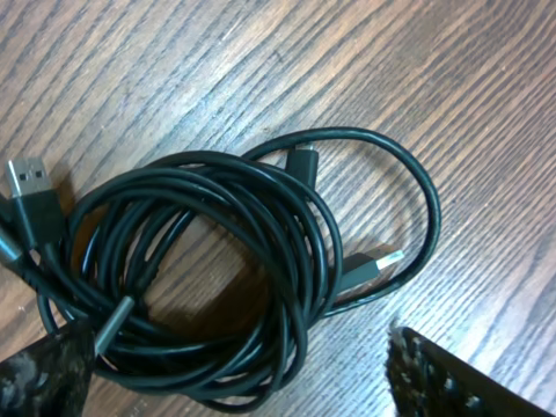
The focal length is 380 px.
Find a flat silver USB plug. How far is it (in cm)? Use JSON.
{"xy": [30, 183], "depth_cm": 12.7}
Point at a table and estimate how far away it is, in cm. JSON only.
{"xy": [477, 70], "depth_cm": 16.4}
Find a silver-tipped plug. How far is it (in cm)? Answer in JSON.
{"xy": [373, 265], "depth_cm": 15.1}
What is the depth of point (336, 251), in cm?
14.1
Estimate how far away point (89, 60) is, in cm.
15.6
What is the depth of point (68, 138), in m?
0.157
